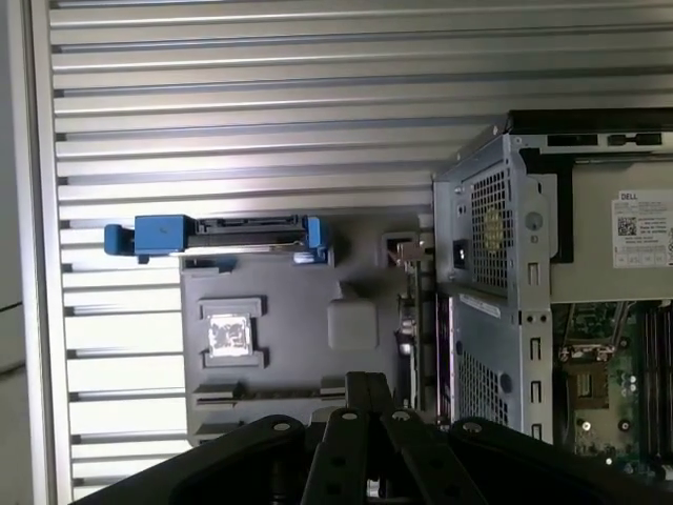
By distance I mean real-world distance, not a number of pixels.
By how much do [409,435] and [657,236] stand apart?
20.7 cm

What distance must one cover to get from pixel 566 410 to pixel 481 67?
32.1 cm

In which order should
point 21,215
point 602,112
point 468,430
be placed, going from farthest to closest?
point 21,215 > point 602,112 > point 468,430

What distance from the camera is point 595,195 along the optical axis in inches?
8.82

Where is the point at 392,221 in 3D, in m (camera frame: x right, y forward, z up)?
(0.050, 0.376, 0.032)

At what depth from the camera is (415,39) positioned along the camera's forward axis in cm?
37.8

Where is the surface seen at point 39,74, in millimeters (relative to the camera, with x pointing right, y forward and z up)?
(-270, 372, 166)

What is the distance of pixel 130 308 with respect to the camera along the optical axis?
378 millimetres

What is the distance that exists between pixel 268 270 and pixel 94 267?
6.37 inches

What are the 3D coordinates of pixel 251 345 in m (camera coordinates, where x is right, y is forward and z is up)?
(-0.074, 0.362, -0.077)

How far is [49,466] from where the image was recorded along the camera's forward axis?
0.379m

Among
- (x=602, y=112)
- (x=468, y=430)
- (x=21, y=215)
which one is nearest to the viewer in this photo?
(x=468, y=430)

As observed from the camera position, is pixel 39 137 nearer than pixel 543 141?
No

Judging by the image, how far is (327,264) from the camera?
336 millimetres

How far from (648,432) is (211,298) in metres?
0.408

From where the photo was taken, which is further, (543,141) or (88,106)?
(88,106)

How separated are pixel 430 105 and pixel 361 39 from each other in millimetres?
88

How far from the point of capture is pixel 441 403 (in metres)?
0.362

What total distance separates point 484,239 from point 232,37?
0.939 ft

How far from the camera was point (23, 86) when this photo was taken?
1.217 ft

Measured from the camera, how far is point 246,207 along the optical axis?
1.239 feet

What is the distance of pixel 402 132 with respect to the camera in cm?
37.8

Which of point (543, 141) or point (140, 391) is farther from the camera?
point (140, 391)
